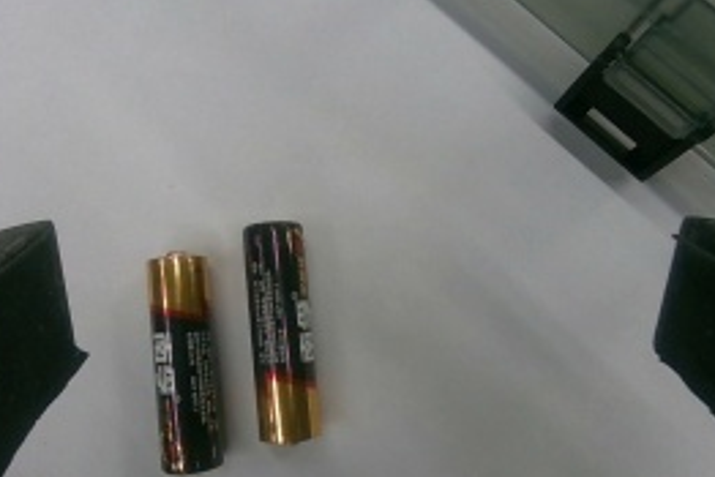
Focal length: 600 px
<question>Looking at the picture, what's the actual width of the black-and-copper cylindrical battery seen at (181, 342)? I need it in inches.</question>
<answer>roughly 0.5 inches</answer>
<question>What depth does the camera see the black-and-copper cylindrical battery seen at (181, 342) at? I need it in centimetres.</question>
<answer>About 13.3 centimetres from the camera.</answer>
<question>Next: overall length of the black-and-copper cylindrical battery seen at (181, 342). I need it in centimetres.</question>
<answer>Around 4.9 centimetres, longest side.</answer>
